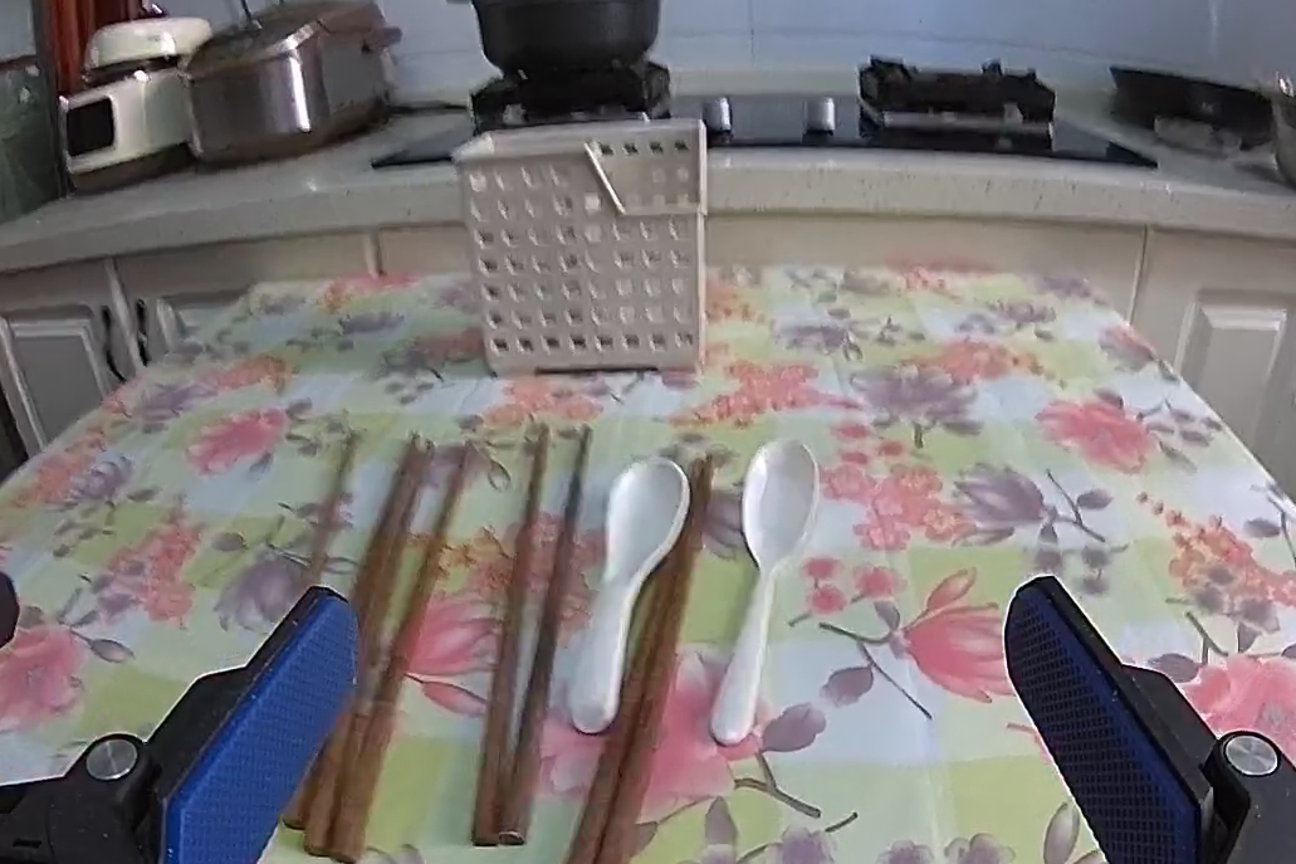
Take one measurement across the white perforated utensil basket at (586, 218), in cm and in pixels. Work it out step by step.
Real span ≈ 14.0 cm
Opposite edges: (472, 251), (701, 242)
Span in the image = √((701 − 472)² + (251 − 242)²) = 229 px
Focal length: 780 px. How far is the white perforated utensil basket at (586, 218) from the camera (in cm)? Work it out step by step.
Distance = focal length × real span ÷ span in the image = 780 × 14.0 ÷ 229 = 47.7 cm
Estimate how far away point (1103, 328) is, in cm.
54.0
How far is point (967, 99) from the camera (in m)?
0.790
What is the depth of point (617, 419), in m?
0.444
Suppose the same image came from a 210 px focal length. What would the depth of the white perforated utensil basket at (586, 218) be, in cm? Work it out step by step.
Distance = focal length × real span ÷ span in the image = 210 × 14.0 ÷ 229 = 12.8 cm
